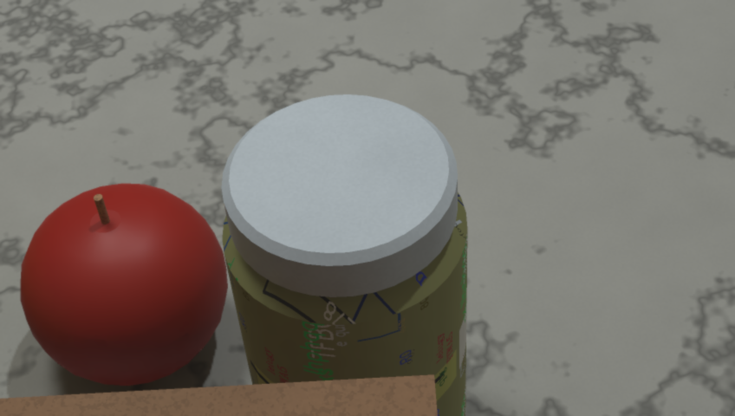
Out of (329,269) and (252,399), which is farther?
(329,269)

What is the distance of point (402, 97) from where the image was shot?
0.465 meters

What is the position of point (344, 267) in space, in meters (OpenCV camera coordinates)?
(-0.005, 0.013, 0.267)

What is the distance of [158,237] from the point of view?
0.351 m

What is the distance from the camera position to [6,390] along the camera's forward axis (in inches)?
15.10

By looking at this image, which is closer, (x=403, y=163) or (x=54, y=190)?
(x=403, y=163)

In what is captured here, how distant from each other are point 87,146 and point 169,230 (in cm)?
11.6

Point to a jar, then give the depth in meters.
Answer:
(348, 246), 0.267 meters

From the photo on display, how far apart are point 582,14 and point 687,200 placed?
10.6 cm

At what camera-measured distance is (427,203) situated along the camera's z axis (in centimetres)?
27.5

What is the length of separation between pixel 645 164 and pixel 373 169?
0.593 ft

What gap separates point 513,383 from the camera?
0.375 metres

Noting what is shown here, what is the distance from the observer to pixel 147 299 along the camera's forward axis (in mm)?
345

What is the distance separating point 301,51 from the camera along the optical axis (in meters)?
0.487

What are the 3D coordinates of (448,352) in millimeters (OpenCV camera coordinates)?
(20, 36, 308)

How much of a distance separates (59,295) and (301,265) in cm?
10.7

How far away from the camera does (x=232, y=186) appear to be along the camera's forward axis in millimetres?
282

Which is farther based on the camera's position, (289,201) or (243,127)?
(243,127)
